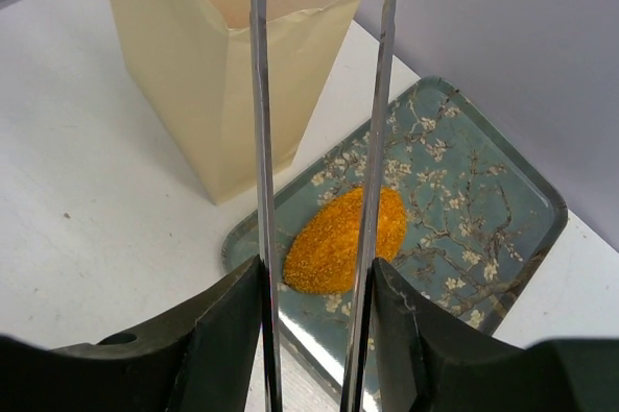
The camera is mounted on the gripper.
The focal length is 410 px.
camera-relative depth of the cream paper bag near x=180, y=15 versus the big orange oval loaf near x=318, y=267: farther or closer?
closer
The cream paper bag near x=180, y=15: which way does the big orange oval loaf near x=318, y=267 have to move to get there, right or left?
left
With respect to the picture, does the cream paper bag near x=180, y=15 head down or up to reach the big orange oval loaf near x=318, y=267?
down
